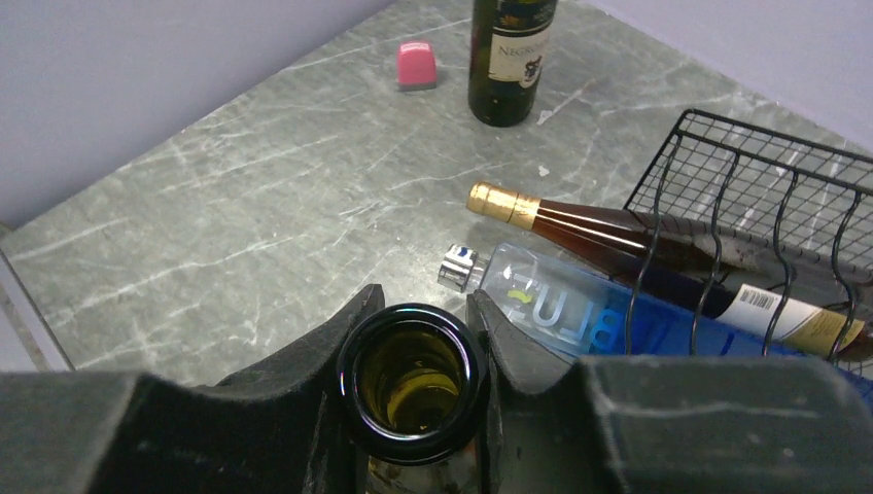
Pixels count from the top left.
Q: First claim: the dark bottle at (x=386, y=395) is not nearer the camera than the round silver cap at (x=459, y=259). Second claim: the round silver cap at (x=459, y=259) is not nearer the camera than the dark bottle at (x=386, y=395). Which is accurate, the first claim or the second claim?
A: the second claim
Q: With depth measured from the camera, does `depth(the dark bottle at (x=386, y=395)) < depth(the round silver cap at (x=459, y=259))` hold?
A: yes
